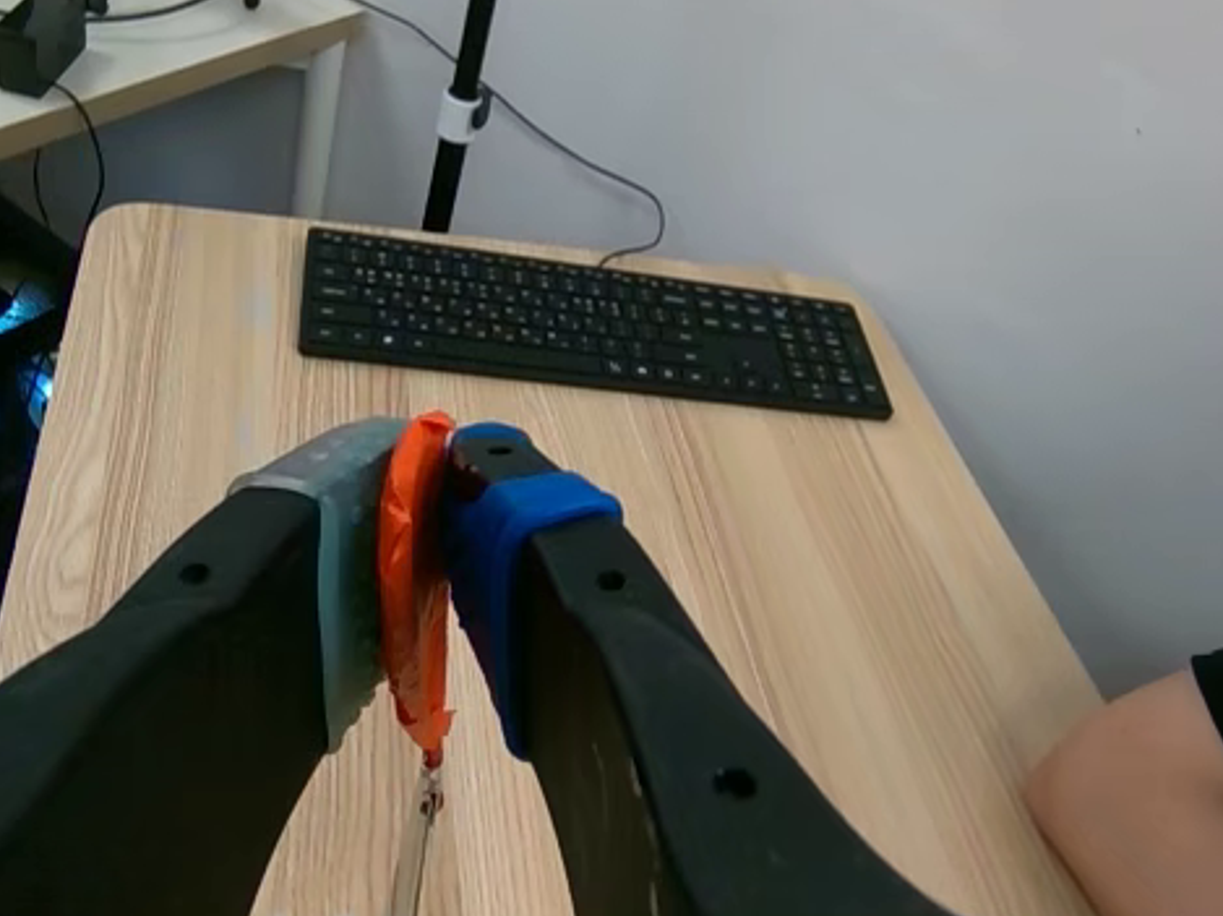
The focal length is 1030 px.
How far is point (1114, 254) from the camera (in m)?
0.705
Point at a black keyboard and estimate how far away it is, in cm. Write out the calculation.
Location: (595, 317)
Edges: (301, 290), (873, 355)
Apparent span = sqrt((873 - 301)**2 + (355 - 290)**2) = 576 px
Actual span ~ 41.1 cm
Distance from the camera = focal length * actual span / apparent span = 1030 * 41.1 / 576 = 73.5 cm
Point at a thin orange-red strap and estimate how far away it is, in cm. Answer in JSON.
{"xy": [415, 604], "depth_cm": 11.8}
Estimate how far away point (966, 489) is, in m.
0.692
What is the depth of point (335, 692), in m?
0.109
